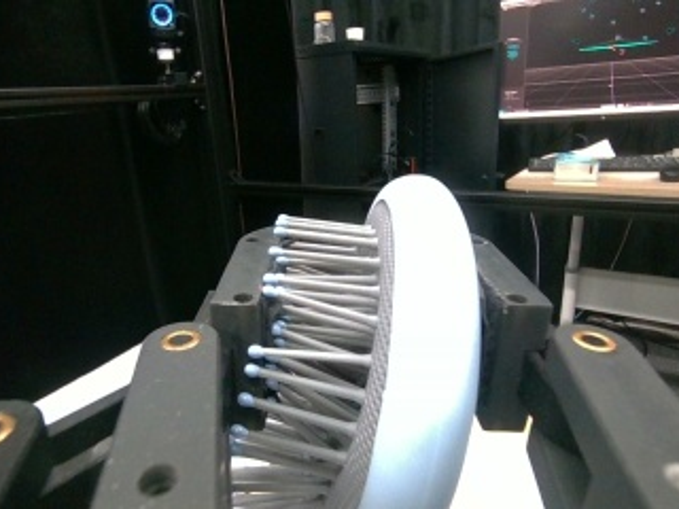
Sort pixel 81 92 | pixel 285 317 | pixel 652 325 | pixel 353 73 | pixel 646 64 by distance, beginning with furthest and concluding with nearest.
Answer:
pixel 652 325 → pixel 353 73 → pixel 646 64 → pixel 81 92 → pixel 285 317

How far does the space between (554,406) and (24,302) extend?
133.6 centimetres

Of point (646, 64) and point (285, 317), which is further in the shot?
point (646, 64)

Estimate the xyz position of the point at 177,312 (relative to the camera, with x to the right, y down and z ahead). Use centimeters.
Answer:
(-56.2, 20.1, 157.3)

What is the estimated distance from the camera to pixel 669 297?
147.6 cm

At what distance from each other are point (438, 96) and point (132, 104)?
1090 millimetres

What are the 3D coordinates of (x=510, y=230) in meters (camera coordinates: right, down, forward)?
(0.614, -0.088, 1.681)

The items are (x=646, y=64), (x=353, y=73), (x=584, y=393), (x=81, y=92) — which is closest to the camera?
(x=584, y=393)

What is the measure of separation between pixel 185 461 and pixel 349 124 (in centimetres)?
162.6

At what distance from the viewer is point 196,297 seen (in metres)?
1.636

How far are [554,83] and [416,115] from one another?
69.1 centimetres

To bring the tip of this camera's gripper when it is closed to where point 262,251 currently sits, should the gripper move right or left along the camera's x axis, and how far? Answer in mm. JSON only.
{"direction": "left", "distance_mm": 21}

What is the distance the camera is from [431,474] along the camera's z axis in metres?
0.068

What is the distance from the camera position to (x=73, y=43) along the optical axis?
114.5 centimetres

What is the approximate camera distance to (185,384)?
60mm

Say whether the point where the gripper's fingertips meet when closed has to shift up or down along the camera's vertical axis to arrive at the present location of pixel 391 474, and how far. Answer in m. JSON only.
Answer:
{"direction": "down", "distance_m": 0.026}

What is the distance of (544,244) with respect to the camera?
1631 mm

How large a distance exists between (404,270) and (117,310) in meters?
1.468

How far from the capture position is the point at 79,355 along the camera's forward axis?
1.264 meters

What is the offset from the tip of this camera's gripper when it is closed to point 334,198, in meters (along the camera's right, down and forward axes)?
(-0.021, -0.166, 1.199)

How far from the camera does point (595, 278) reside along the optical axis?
1555mm

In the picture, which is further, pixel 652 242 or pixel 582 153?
pixel 652 242

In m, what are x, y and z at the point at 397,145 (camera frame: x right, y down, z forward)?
(0.262, -0.495, 2.097)

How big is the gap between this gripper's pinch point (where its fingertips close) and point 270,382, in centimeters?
4.0

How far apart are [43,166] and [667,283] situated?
1.824m

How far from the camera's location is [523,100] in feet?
4.795

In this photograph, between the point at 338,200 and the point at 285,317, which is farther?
the point at 338,200
